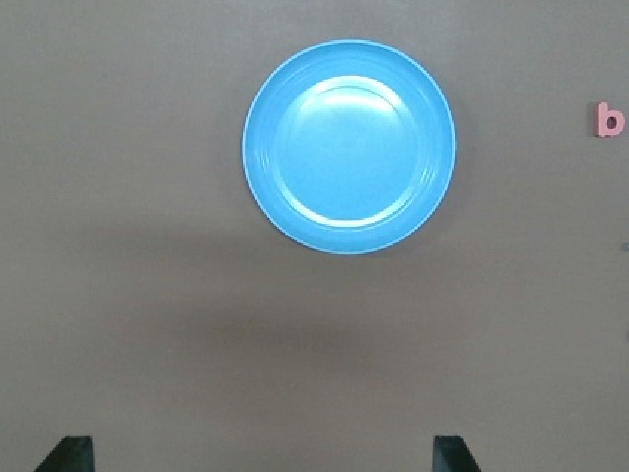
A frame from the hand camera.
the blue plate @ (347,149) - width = 199 mm.
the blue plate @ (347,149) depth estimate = 548 mm.
